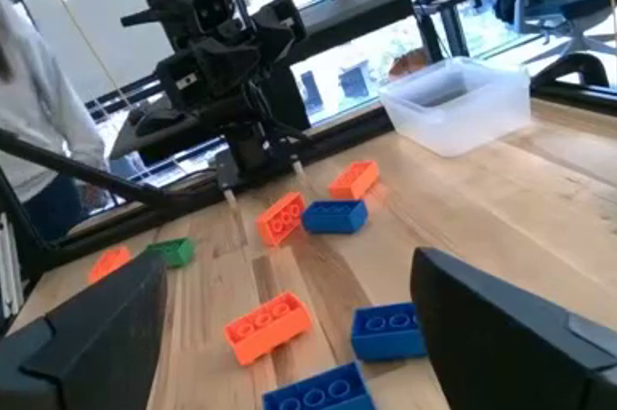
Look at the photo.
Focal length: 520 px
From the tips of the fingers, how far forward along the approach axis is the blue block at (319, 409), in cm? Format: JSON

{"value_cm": 14.6}

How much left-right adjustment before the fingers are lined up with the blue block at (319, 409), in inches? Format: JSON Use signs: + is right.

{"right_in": 1.3}

